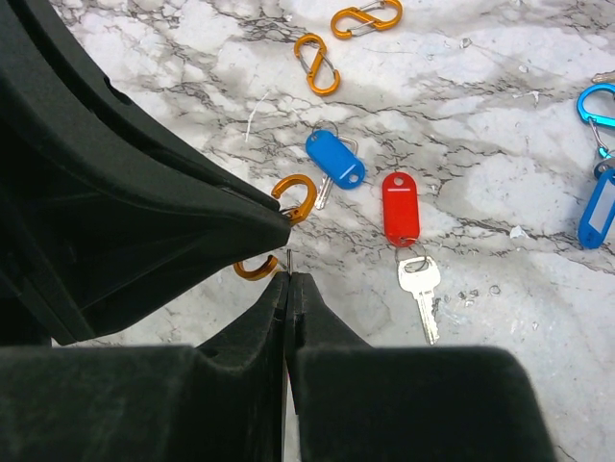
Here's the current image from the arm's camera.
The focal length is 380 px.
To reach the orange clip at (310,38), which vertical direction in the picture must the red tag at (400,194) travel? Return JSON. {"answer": "up"}
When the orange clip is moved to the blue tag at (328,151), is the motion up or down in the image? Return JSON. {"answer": "down"}
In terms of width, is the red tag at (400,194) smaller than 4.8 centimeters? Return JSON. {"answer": true}
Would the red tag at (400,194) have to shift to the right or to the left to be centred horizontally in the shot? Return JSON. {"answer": "left"}
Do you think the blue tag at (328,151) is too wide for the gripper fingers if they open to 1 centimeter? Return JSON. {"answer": true}
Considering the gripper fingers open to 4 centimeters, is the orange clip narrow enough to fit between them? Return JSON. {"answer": true}
